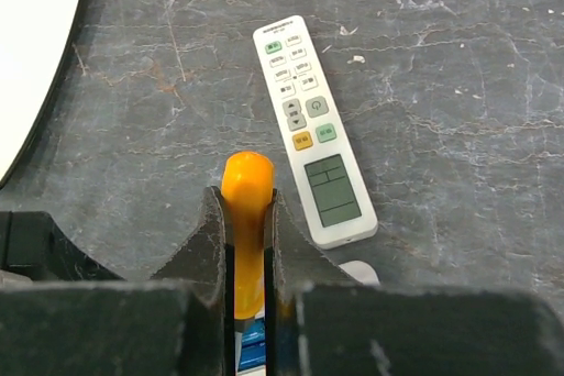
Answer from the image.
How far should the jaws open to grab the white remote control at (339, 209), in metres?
approximately 0.034 metres
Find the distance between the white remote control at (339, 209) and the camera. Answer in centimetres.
approximately 22.8 centimetres
